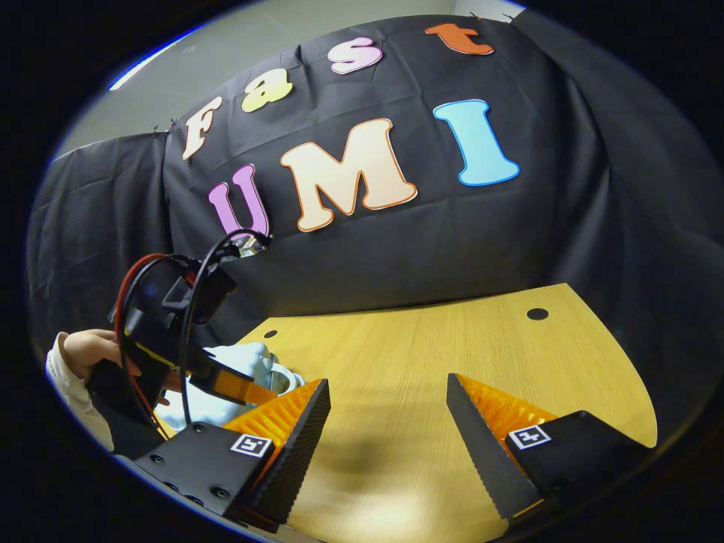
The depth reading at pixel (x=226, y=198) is 76 cm.
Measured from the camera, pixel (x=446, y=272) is 65 cm away.
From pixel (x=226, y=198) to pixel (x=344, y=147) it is 48 cm.
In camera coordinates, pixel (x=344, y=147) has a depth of 63 cm.
